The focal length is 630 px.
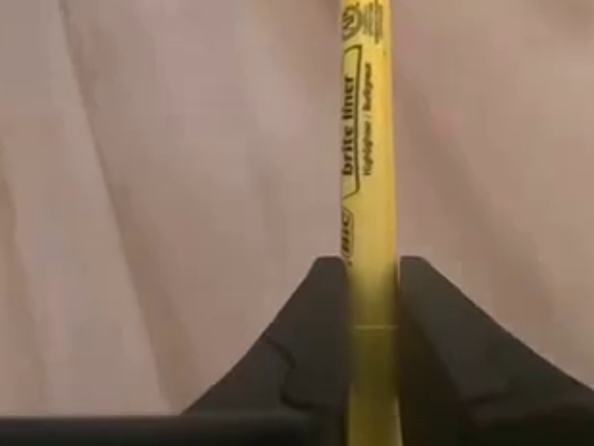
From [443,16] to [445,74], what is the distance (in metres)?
0.029

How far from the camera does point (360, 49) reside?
10.6 cm

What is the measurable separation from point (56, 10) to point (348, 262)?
0.283 meters

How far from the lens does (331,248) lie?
9.25 inches

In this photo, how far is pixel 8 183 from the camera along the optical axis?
0.286 m

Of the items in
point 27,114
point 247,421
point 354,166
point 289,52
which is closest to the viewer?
point 247,421

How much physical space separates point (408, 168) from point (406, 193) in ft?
0.034

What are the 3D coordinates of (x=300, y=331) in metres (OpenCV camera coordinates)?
(0.001, 0.013, 0.077)

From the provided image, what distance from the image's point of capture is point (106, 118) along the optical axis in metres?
0.286

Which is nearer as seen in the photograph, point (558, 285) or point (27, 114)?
point (558, 285)

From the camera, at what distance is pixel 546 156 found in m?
0.227

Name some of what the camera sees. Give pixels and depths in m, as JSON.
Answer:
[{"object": "thin yellow marker", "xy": [360, 102], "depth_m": 0.105}]

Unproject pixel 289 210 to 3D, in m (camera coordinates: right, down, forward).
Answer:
(-0.003, -0.005, 0.245)

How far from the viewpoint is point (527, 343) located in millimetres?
206

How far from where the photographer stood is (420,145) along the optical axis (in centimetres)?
24.1

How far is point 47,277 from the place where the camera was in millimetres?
262

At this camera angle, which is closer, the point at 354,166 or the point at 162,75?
the point at 354,166
